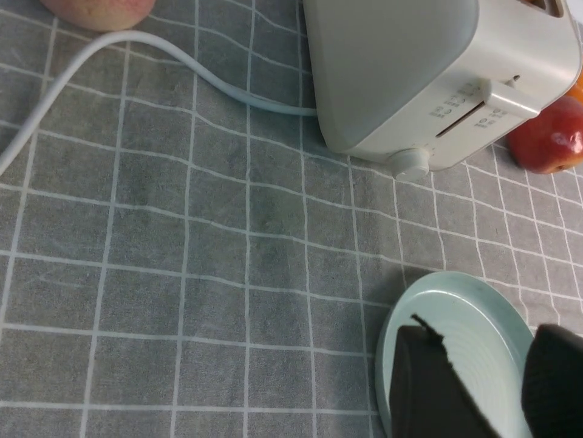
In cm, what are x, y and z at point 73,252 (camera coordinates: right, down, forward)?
(-13.0, 2.0, 32.2)

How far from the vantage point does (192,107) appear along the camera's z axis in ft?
1.284

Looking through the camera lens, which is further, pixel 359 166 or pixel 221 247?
pixel 359 166

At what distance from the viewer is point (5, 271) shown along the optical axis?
0.296 m

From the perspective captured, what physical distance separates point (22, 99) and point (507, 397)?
17.07 inches

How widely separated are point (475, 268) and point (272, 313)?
21.9 cm

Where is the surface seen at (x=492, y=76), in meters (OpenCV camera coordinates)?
(0.127, -0.090, 0.355)

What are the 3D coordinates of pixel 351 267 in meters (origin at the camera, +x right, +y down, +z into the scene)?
(0.047, 0.038, 0.431)

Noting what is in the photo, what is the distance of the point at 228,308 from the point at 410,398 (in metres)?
0.293

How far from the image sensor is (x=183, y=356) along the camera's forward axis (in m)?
0.342

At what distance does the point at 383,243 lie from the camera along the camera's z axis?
0.457 meters

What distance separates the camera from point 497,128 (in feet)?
1.357

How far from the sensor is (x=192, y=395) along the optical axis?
1.103ft

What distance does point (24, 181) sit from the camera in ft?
1.045

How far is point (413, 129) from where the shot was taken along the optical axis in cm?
40.2

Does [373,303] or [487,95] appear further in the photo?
[373,303]

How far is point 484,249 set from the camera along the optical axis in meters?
0.524

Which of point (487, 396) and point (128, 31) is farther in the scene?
point (487, 396)

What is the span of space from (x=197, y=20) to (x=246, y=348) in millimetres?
246

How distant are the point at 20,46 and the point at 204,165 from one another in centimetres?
13.8

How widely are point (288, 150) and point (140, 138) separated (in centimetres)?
11.6
